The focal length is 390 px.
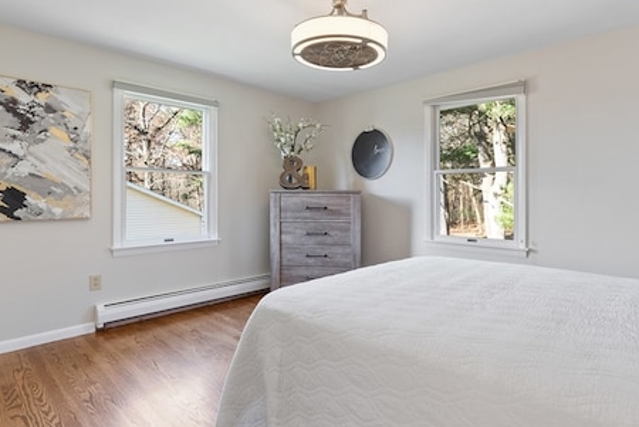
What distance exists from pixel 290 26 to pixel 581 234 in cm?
258

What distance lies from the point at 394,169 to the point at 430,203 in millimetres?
549

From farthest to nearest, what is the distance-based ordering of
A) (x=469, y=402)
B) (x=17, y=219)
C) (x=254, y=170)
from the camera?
(x=254, y=170) → (x=17, y=219) → (x=469, y=402)

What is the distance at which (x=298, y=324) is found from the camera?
1.38 meters

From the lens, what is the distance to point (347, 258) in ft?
12.4

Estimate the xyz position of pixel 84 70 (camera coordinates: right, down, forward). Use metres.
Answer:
(-1.81, -1.11, 3.07)

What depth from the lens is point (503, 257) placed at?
3.23 meters

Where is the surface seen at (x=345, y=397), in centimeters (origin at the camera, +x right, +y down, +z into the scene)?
(8, 58, 121)

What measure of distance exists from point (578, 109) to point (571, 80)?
233 mm

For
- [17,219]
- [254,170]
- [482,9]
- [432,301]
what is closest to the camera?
[432,301]

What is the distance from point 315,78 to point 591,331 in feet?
10.7

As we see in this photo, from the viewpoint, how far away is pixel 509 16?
8.02ft

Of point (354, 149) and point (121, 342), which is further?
point (354, 149)

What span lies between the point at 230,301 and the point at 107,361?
4.82 feet

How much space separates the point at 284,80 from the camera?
152 inches

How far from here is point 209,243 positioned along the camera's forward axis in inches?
152

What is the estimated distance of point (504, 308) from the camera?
1.38 metres

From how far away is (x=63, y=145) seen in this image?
2.96 m

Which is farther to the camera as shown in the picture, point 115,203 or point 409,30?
point 115,203

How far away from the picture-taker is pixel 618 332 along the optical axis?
1.12 m

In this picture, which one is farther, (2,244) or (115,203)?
(115,203)

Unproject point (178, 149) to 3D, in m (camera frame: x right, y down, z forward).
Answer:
(-1.32, -0.60, 3.70)

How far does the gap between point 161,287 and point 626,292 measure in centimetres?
338
